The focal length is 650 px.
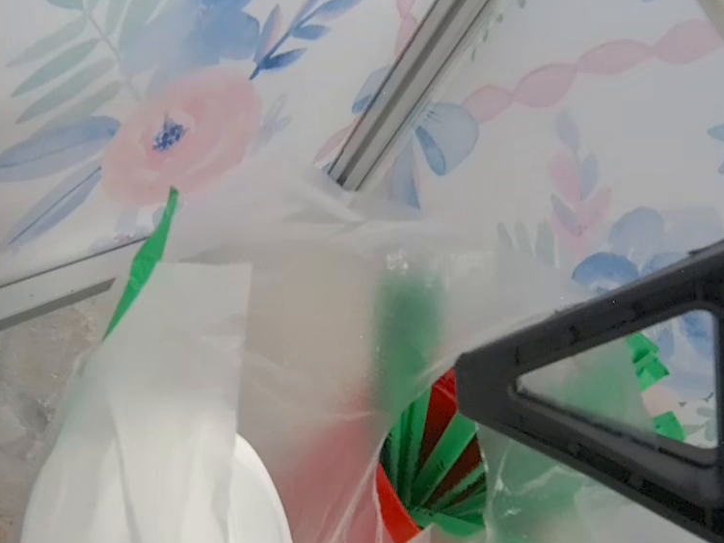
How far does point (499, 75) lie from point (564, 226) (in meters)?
0.132

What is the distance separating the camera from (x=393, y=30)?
1.810 feet

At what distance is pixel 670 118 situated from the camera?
520 millimetres

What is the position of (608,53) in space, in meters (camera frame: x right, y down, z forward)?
(0.180, -0.151, 0.533)

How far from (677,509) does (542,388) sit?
44 millimetres

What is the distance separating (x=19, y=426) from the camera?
0.342 meters

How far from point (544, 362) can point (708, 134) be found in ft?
1.336

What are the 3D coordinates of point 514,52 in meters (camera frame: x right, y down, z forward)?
(0.120, -0.167, 0.574)

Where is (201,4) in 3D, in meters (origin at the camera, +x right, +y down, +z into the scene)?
(-0.093, -0.140, 0.367)

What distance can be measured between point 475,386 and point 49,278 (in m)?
0.332

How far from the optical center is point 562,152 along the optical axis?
574 millimetres

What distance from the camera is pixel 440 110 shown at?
2.063 feet

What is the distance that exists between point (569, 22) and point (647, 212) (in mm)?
151

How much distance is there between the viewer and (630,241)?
0.561m

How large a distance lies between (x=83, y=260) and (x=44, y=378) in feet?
0.318

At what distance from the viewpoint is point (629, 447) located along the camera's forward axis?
0.534 ft

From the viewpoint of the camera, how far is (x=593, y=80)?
54.4 centimetres

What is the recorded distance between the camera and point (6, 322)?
374 mm
